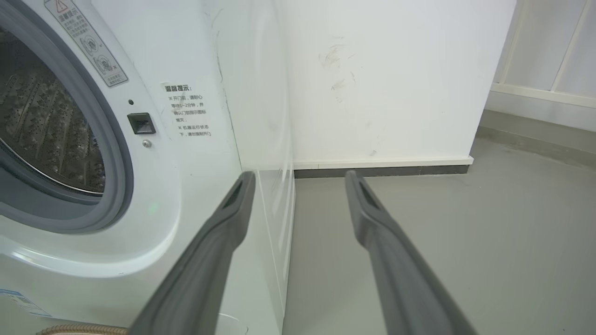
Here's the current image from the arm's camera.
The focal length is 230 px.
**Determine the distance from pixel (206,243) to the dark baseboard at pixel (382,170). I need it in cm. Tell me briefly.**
That's roughly 93.7 cm.

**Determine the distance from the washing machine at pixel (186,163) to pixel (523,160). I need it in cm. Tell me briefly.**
That's roughly 132.3 cm.

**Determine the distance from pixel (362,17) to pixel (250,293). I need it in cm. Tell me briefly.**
That's roughly 77.0 cm.

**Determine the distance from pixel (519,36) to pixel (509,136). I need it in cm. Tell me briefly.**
That's roughly 47.6 cm.

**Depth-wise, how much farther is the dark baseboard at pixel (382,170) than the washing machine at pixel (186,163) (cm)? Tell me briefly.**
The dark baseboard at pixel (382,170) is 69.8 cm farther back.

